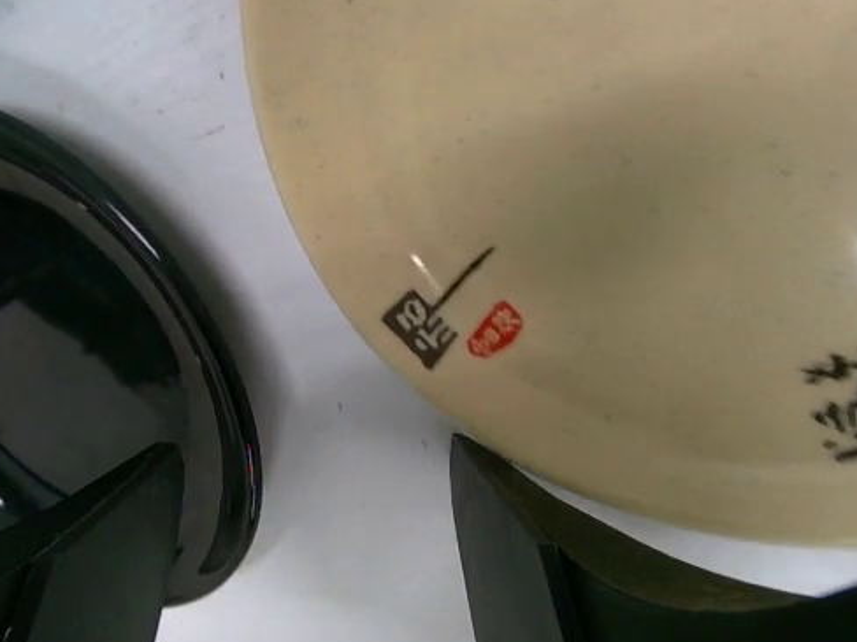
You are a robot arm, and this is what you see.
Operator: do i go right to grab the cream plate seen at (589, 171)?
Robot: Yes
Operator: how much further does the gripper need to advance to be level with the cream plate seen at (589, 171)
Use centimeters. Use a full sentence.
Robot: In the pointing direction, the distance still to close between the jaws and the cream plate seen at (589, 171) is 1.2 cm.
